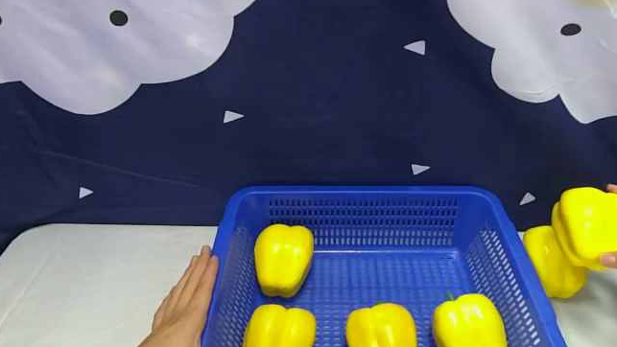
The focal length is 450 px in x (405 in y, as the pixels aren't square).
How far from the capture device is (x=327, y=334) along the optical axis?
0.558 meters

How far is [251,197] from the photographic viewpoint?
0.588 meters

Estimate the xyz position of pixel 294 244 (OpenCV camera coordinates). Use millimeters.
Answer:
(-16, 97, 579)

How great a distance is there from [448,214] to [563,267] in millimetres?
148

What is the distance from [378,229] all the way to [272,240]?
0.148 m

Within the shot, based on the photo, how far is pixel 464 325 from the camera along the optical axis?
19.31 inches

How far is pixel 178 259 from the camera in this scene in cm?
66.0

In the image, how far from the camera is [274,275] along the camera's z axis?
22.02 inches

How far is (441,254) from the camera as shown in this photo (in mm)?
633

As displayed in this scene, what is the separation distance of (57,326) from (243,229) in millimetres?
247

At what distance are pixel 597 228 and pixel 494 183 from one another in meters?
0.163

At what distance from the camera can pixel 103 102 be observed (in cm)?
53.7

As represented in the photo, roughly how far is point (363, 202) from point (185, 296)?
252 mm

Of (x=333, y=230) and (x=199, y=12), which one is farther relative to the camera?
(x=333, y=230)

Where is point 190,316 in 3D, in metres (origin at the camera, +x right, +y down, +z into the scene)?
(-0.109, 0.146, 0.447)

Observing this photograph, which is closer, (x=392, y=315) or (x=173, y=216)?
(x=392, y=315)

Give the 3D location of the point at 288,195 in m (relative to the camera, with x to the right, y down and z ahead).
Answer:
(-0.026, 0.031, 0.609)

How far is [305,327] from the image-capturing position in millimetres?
504

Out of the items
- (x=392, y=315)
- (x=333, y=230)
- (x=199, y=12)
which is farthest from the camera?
(x=333, y=230)

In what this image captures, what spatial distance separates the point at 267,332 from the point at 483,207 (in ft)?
1.015

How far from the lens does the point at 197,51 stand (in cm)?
46.7

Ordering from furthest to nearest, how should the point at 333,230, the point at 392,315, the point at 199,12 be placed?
1. the point at 333,230
2. the point at 392,315
3. the point at 199,12
